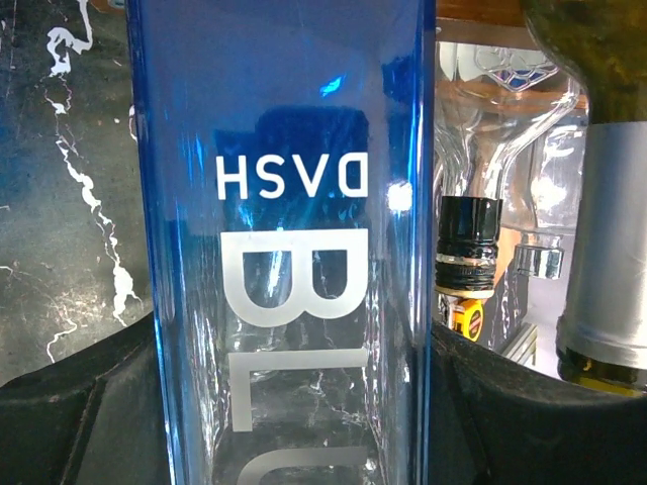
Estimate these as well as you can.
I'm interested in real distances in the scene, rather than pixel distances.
Question: Please determine how far apart the spot at pixel (291, 24) and the spot at pixel (234, 142) are.
Answer: 2.4 centimeters

Question: Estimate how far the spot at pixel (194, 194) lies from the spot at pixel (205, 92) in the physical scene.
Answer: 1.9 centimeters

Question: From the camera, how far is the spot at pixel (145, 453)?
Answer: 9.0 centimeters

Question: camera to the spot at pixel (171, 382) distance pls
Answer: 9.0 centimeters

Question: Measure how far the spot at pixel (171, 382) and the spot at pixel (135, 459) are from each other.
Answer: 1.6 centimeters

Question: Estimate the camera's range to the spot at pixel (194, 194).
Answer: 8.4 centimeters

